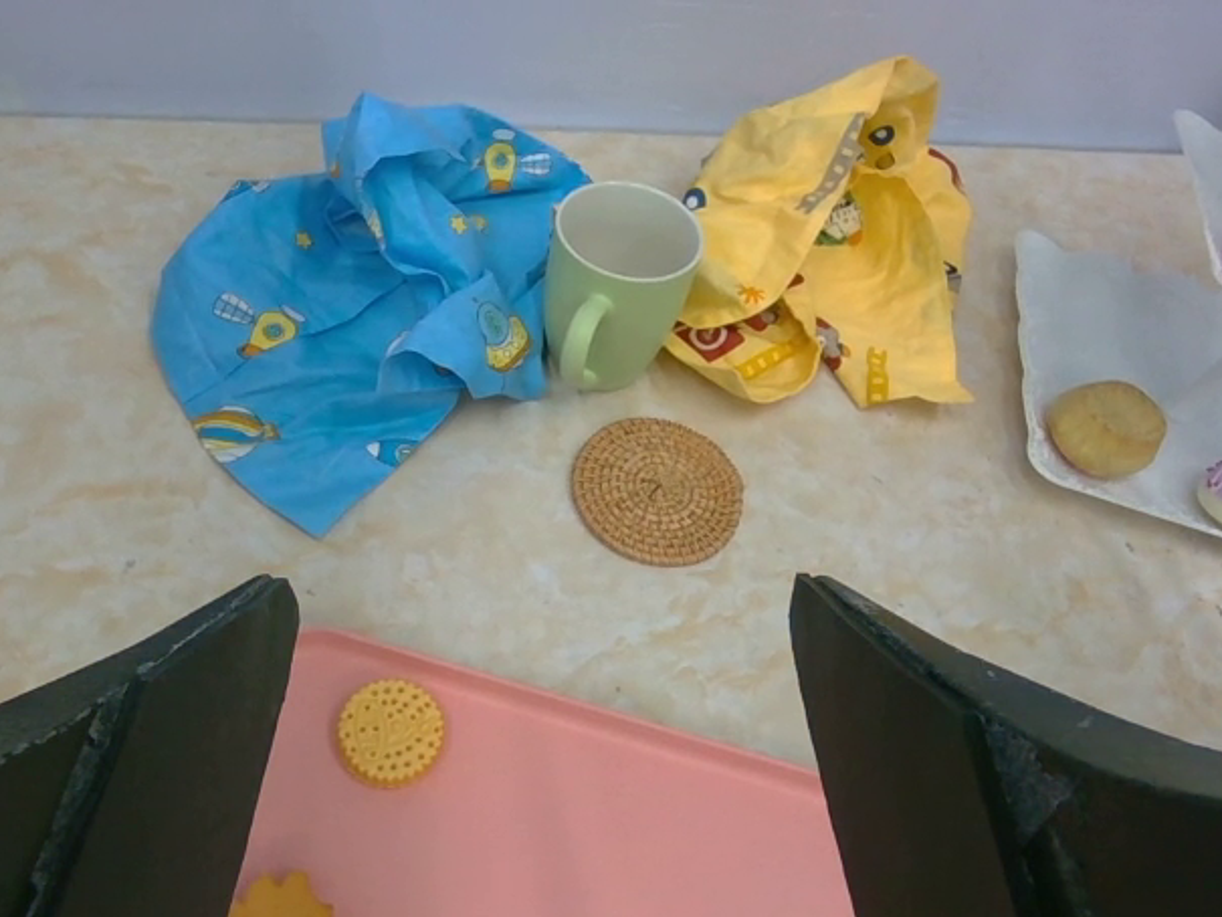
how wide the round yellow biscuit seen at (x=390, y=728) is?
46 mm.
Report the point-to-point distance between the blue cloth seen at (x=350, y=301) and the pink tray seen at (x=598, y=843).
335 mm.
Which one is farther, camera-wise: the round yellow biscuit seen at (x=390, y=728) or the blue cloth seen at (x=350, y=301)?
The blue cloth.
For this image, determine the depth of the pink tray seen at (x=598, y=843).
381 mm.
